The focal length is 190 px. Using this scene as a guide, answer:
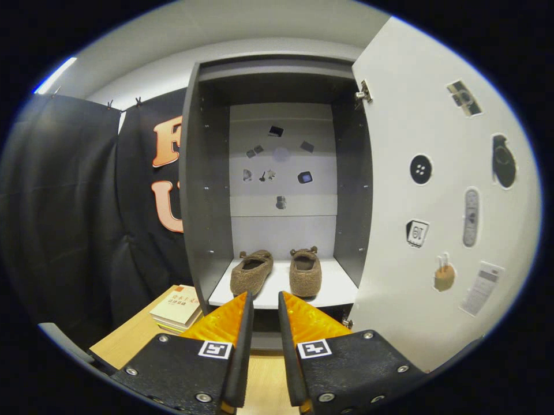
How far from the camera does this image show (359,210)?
1.310 ft

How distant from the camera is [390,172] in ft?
0.822

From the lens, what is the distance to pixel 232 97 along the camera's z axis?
457mm

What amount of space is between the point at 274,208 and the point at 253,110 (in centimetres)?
38.4

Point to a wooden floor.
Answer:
(259, 381)

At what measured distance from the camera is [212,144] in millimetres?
410

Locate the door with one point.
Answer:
(427,191)

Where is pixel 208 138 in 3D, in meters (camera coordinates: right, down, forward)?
(-0.153, -0.184, 0.385)

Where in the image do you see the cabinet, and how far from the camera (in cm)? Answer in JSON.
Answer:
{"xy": [202, 191], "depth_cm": 36.4}

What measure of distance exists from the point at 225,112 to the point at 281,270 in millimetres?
564

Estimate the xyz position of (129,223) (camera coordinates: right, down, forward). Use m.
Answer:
(-0.760, 0.086, 0.760)

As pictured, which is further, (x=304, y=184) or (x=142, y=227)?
(x=142, y=227)

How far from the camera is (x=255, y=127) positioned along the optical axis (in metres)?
0.565

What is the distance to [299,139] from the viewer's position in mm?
568

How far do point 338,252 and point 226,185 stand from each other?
40.9 centimetres

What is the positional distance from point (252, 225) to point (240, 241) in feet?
0.244

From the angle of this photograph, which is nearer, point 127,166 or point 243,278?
point 243,278

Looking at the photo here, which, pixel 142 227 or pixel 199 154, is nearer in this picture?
pixel 199 154

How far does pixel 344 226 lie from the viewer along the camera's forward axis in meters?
0.506

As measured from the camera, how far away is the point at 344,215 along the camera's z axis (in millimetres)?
502
